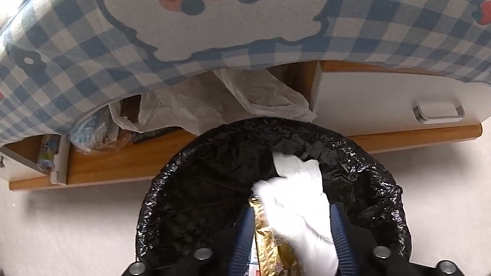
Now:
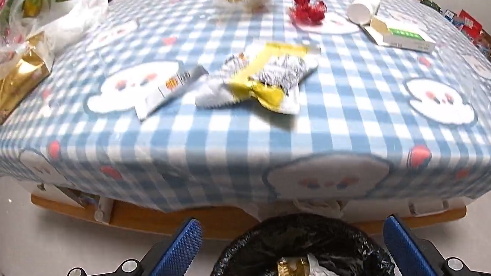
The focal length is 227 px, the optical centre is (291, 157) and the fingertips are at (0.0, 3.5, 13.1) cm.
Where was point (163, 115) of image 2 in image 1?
out of view
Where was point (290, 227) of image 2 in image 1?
[242, 141]
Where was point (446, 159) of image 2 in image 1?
out of view
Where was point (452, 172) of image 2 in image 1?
out of view
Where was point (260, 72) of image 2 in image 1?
out of view
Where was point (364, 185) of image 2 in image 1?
out of view
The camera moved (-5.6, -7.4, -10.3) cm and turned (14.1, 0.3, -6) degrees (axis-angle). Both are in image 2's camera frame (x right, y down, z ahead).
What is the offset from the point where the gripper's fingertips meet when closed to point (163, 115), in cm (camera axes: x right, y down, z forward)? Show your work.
In image 1: out of view, so can't triangulate
Depth ≈ 16.0 cm
Right of the camera ≈ -10.3 cm
Down from the camera ≈ -3.3 cm
From the fingertips = (right, down, depth) - fingertips = (-10.3, -3.3, 16.0) - (0.0, 3.5, 13.1) = (-10.3, -6.8, 2.9) cm
Between the fingers? no
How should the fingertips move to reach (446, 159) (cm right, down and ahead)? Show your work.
In image 1: out of view, so can't triangulate
Depth ≈ 17.4 cm
Right of the camera ≈ 14.3 cm
Down from the camera ≈ 0.2 cm
From the fingertips = (right, down, depth) - fingertips = (14.3, 0.2, 17.4) - (0.0, 3.5, 13.1) = (14.3, -3.3, 4.3) cm
Between the fingers? no
